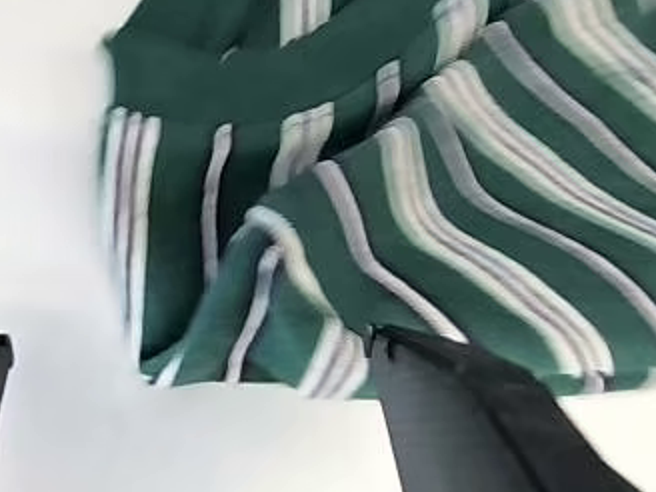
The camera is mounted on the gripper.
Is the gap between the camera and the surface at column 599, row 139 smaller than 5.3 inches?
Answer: no
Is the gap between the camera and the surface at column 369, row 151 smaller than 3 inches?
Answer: no
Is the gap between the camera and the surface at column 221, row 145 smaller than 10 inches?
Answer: yes
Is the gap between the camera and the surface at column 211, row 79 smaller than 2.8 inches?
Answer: no
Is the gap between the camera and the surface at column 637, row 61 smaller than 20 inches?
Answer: yes
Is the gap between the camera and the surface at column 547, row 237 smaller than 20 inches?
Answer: yes
